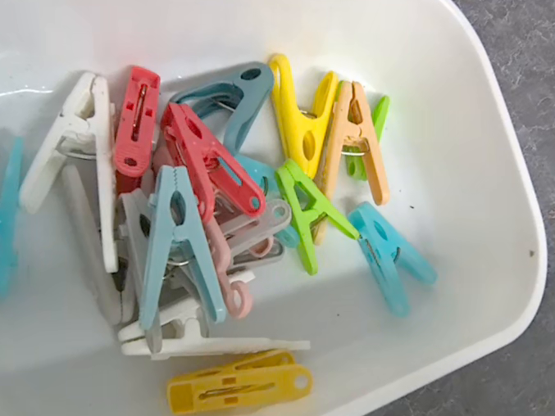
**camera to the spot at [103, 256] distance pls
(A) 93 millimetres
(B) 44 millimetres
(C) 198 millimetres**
C

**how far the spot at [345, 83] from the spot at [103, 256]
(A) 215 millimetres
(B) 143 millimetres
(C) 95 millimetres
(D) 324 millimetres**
B

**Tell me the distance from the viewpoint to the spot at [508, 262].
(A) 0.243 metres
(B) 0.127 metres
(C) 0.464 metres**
A

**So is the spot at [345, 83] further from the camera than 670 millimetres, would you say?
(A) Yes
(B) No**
B

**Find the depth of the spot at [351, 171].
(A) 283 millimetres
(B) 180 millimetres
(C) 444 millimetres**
A

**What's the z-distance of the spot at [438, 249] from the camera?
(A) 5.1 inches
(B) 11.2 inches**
B

